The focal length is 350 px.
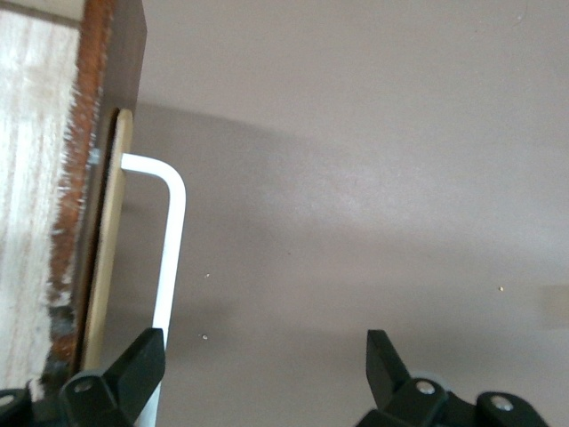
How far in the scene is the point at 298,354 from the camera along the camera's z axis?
0.324m

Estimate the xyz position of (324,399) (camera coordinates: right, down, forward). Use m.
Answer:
(0.036, 0.175, 0.329)

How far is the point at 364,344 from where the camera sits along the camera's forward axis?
0.338m

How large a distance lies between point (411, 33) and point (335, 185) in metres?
0.180

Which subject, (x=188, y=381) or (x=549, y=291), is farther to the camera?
(x=549, y=291)

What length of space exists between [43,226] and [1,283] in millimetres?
33

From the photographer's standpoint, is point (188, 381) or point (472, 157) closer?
point (188, 381)

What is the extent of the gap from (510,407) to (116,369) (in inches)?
4.77

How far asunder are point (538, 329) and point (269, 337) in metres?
0.307

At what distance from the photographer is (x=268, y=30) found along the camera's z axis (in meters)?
0.320

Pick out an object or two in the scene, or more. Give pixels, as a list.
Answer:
- handle bar [168,258]

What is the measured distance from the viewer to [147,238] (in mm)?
296

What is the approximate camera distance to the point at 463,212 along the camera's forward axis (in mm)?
365

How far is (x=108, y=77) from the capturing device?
0.413 ft

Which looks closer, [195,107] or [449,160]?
[195,107]

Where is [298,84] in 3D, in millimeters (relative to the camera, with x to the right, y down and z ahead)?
(10, -126, 327)

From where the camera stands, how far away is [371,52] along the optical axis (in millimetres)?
343

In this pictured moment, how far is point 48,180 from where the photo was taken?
0.175 m
